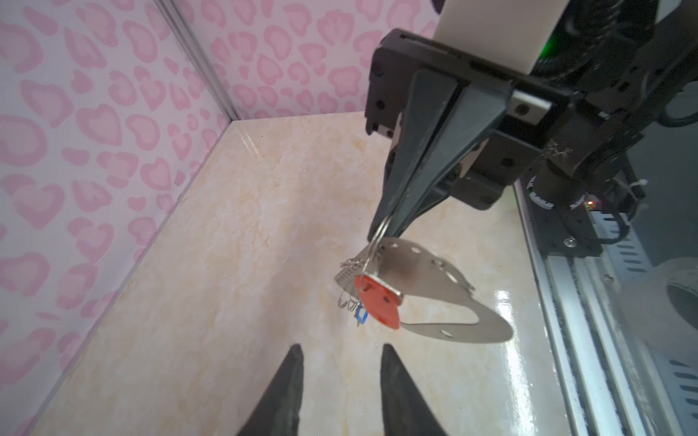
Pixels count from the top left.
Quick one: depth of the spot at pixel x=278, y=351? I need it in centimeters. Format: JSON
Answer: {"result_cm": 35.5}
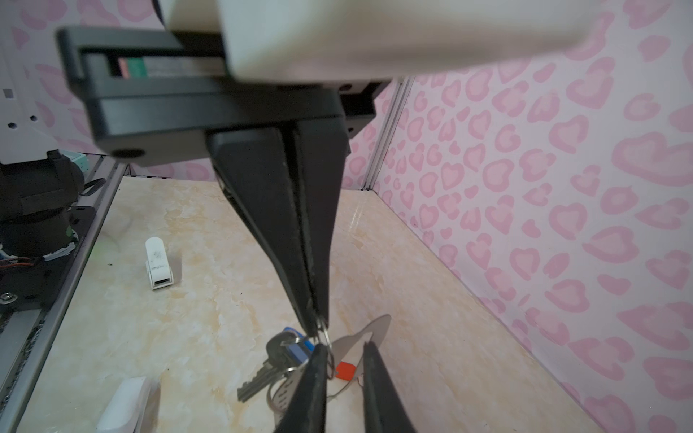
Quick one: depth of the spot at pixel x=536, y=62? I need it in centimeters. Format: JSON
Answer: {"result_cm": 51.0}
